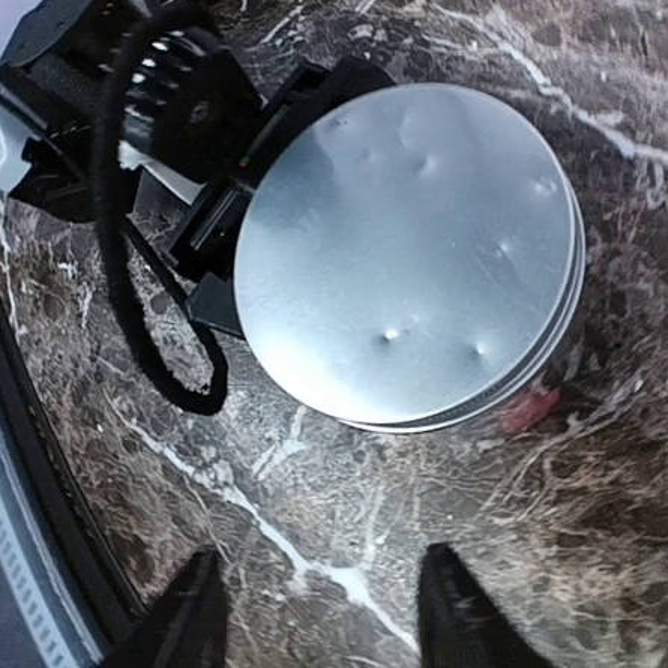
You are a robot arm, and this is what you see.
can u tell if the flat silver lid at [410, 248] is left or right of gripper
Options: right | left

right

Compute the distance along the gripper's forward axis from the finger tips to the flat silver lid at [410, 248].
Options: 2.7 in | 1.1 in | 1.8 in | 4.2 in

1.8 in

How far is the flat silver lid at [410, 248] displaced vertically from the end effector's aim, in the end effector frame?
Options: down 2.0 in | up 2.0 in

up 2.0 in

